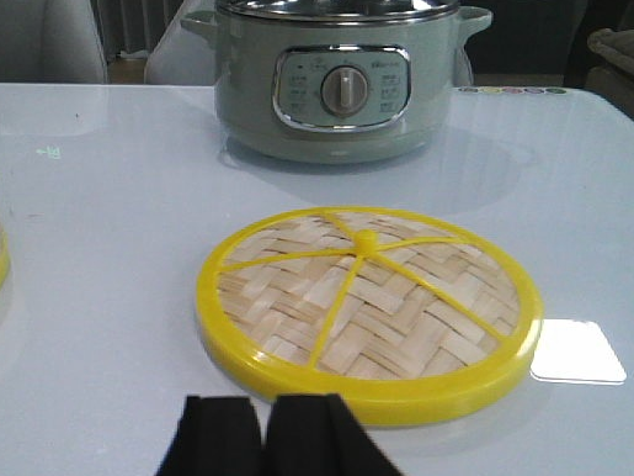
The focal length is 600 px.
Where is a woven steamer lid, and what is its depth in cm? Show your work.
Position in the image: (385, 308)
Opposite edges: (204, 268), (532, 356)
Size in pixels = sqrt((532 - 204)^2 + (356 - 268)^2) = 340 px
Physical size: about 20.9 cm
Distance from the camera = focal length * physical size / size in pixels = 600 * 20.9 / 340 = 36.9 cm
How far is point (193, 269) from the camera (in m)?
0.452
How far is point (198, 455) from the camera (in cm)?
9.2
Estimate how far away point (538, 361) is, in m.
0.364
